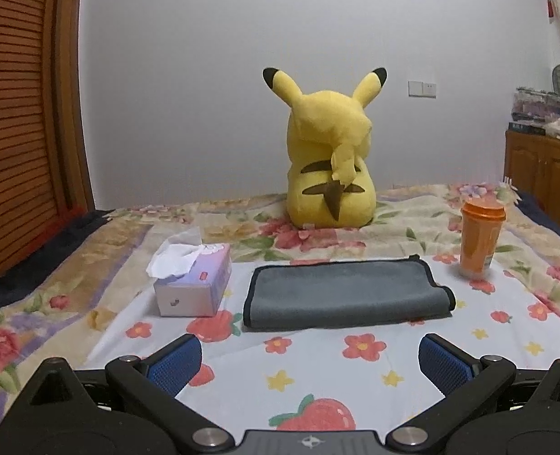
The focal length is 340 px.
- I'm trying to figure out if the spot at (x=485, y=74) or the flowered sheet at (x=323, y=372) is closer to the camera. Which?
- the flowered sheet at (x=323, y=372)
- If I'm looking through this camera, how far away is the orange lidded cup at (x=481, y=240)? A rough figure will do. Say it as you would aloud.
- five hundred seven millimetres
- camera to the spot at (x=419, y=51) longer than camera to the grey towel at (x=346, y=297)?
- yes
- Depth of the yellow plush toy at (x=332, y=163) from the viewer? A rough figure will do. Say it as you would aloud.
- eight hundred four millimetres
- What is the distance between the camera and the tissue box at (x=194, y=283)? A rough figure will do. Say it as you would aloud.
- four hundred seventy-four millimetres
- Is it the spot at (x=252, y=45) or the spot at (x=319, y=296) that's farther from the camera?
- the spot at (x=252, y=45)
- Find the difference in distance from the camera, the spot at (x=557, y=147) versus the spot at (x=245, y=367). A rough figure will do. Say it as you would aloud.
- eight hundred eighty-two millimetres
